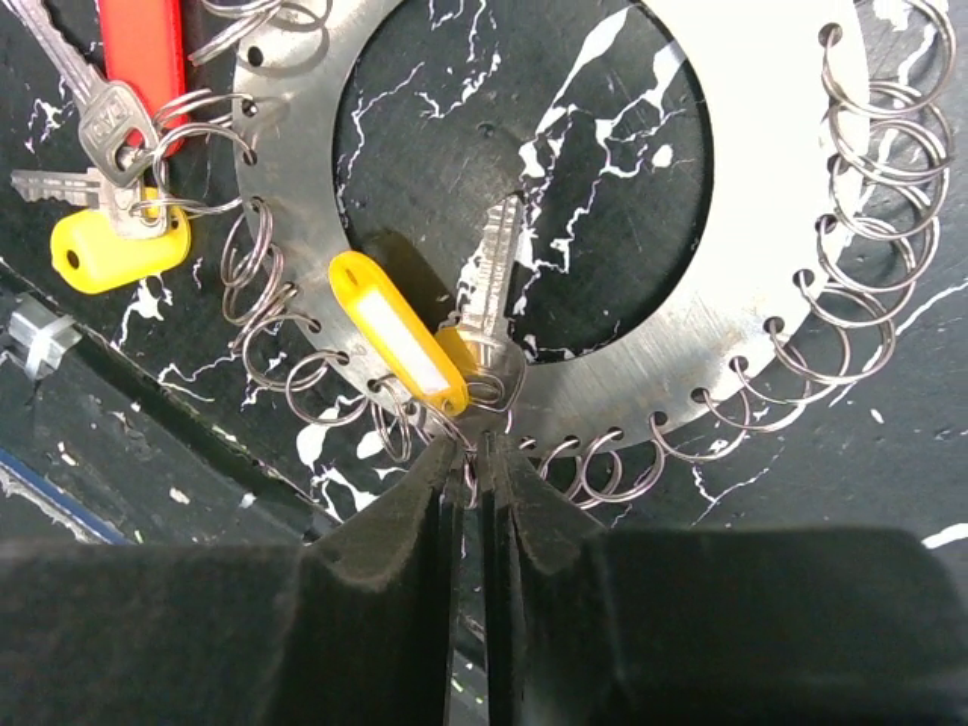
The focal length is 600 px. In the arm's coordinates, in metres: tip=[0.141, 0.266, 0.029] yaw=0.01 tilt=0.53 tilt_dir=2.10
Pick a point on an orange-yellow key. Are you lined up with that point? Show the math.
Orange-yellow key: at (368, 295)
Where the gripper would land: (463, 418)
Offset right in the image ≈ -0.022 m
Offset up in the image ≈ 0.033 m
Image right, in the arm's axes = (cos(yaw), sin(yaw)) = (cos(0.01), sin(0.01)) = (1.000, 0.010)
Image up, in the arm's axes = (-sin(yaw), cos(yaw)) = (-0.010, 1.000)
Move = offset right × image right + offset up × image up = -0.022 × (1.000, 0.010) + 0.033 × (-0.010, 1.000) = (-0.022, 0.033) m
Goal = tip + move = (0.141, 0.266) + (-0.022, 0.033) = (0.119, 0.299) m
Distance to move = √((-0.022)² + 0.033²) = 0.040 m
Lined up (within 0.02 m)? 0.040 ≥ 0.02, so no
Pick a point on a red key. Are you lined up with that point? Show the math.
Red key: at (139, 29)
Where the gripper would land: (463, 418)
Offset right in the image ≈ -0.079 m
Offset up in the image ≈ 0.091 m
Image right, in the arm's axes = (cos(yaw), sin(yaw)) = (cos(0.01), sin(0.01)) = (1.000, 0.010)
Image up, in the arm's axes = (-sin(yaw), cos(yaw)) = (-0.010, 1.000)
Move = offset right × image right + offset up × image up = -0.079 × (1.000, 0.010) + 0.091 × (-0.010, 1.000) = (-0.080, 0.090) m
Goal = tip + move = (0.141, 0.266) + (-0.080, 0.090) = (0.061, 0.356) m
Distance to move = √((-0.080)² + 0.090²) = 0.120 m
Lined up (within 0.02 m)? 0.120 ≥ 0.02, so no
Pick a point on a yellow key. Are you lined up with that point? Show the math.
Yellow key: at (93, 257)
Where the gripper would land: (463, 418)
Offset right in the image ≈ -0.106 m
Offset up in the image ≈ 0.035 m
Image right, in the arm's axes = (cos(yaw), sin(yaw)) = (cos(0.01), sin(0.01)) = (1.000, 0.010)
Image up, in the arm's axes = (-sin(yaw), cos(yaw)) = (-0.010, 1.000)
Move = offset right × image right + offset up × image up = -0.106 × (1.000, 0.010) + 0.035 × (-0.010, 1.000) = (-0.106, 0.034) m
Goal = tip + move = (0.141, 0.266) + (-0.106, 0.034) = (0.035, 0.300) m
Distance to move = √((-0.106)² + 0.034²) = 0.111 m
Lined up (within 0.02 m)? 0.111 ≥ 0.02, so no
